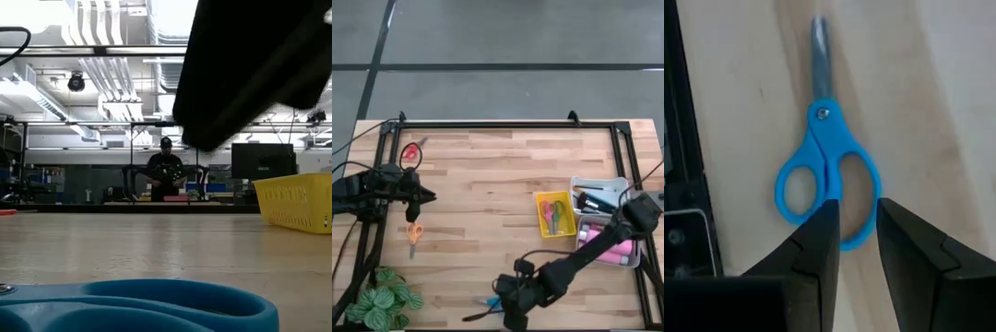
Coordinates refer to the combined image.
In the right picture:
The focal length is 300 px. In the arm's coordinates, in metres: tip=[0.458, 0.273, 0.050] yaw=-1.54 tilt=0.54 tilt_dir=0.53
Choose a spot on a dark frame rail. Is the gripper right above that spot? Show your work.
Dark frame rail: at (680, 138)
Where the gripper would land: (880, 209)
Gap right in the picture ≈ -0.120 m
Gap up in the picture ≈ 0.042 m
Picture right, in the arm's axes = (cos(yaw), sin(yaw)) = (cos(-1.54), sin(-1.54)) = (0.031, -1.000)
Picture up, in the arm's axes = (-sin(yaw), cos(yaw)) = (1.000, 0.031)
Move = gap right · picture right + gap up · picture up = -0.120 · (0.031, -1.000) + 0.042 · (1.000, 0.031) = (0.038, 0.121) m
Goal = tip + move = (0.458, 0.273) + (0.038, 0.121) = (0.496, 0.394) m
Distance to move = √(0.038² + 0.121²) = 0.127 m
Lined up (within 0.02 m)? 0.127 ≥ 0.02, so no
